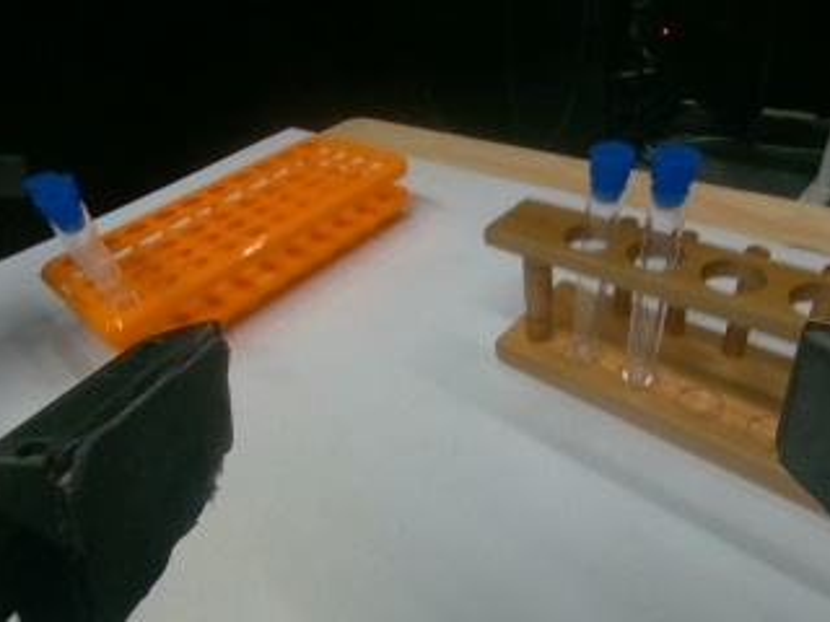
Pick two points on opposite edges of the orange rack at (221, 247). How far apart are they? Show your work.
Actual size ≈ 23.6 cm
Opposite edges: (85, 319), (405, 165)
Apparent size = √((405 - 85)² + (319 - 165)²) = 355 px
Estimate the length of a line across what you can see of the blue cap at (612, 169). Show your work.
Actual size ≈ 2.3 cm
Opposite edges: (612, 141), (612, 200)
Apparent size = 200 - 141 = 59 px
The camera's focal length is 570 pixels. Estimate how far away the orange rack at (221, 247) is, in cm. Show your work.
Depth = focal length × actual size / apparent size = 570 × 23.6 / 355 = 37.9 cm
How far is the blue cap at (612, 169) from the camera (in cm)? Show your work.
Depth = focal length × actual size / apparent size = 570 × 2.3 / 59 = 22.2 cm
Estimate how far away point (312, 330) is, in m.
0.359
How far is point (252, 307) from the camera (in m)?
0.389
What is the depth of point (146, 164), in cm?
109.4
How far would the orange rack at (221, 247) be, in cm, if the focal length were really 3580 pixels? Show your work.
Depth = focal length × actual size / apparent size = 3580 × 23.6 / 355 = 238.0 cm
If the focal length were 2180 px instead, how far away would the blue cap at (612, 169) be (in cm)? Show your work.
Depth = focal length × actual size / apparent size = 2180 × 2.3 / 59 = 85.0 cm
